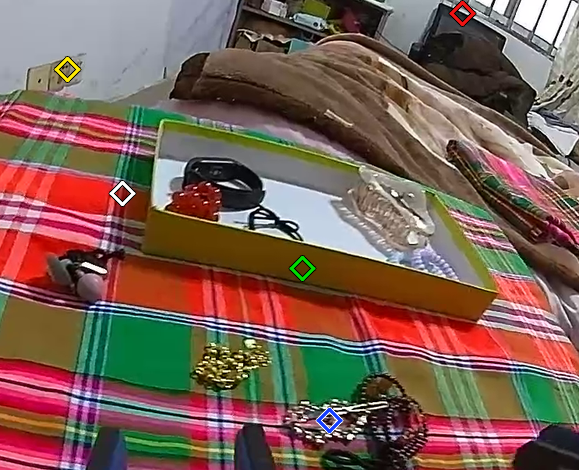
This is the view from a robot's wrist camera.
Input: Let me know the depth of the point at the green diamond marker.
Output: It's roughly 31.4 cm from the lens.
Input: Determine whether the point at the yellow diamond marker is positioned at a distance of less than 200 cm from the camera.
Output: yes
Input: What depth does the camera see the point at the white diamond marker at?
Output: Roughly 33.6 cm.
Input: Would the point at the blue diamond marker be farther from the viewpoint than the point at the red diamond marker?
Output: no
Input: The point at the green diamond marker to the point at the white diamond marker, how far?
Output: ~14.2 cm
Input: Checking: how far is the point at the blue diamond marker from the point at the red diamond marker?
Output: I get 271.5 cm.
